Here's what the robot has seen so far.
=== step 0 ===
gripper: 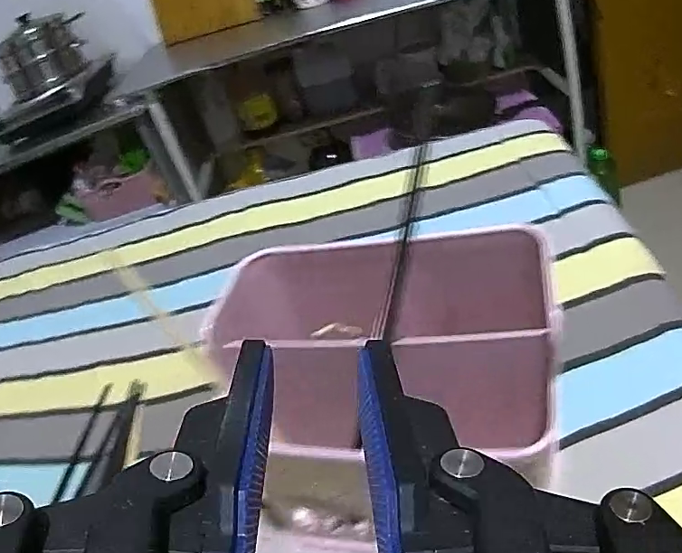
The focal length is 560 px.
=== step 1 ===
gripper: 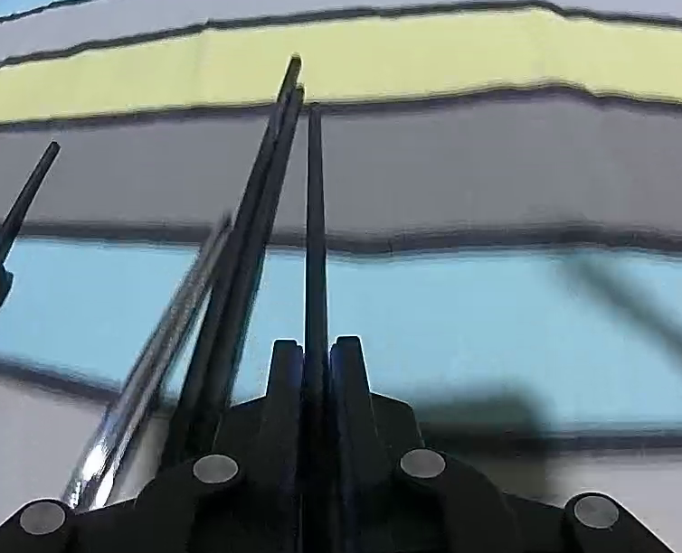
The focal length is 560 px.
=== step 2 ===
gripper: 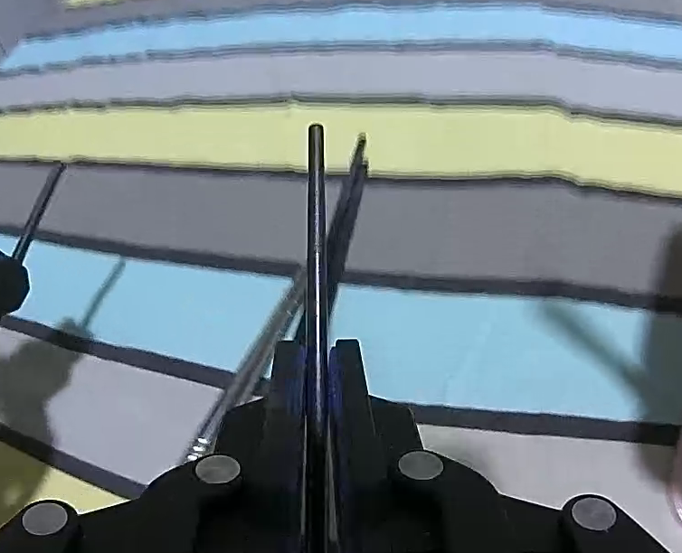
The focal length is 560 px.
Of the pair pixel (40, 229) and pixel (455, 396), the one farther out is pixel (40, 229).
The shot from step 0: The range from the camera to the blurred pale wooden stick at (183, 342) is 0.46 metres.
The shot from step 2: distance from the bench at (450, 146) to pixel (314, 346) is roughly 0.16 metres
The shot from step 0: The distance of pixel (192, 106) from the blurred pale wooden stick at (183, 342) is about 1.15 metres.
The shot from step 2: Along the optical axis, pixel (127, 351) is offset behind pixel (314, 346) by 0.10 metres.
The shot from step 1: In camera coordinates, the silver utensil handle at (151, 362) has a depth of 0.14 metres.
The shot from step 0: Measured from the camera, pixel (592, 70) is 1.38 metres away.
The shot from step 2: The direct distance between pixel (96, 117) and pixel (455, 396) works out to 0.27 metres.
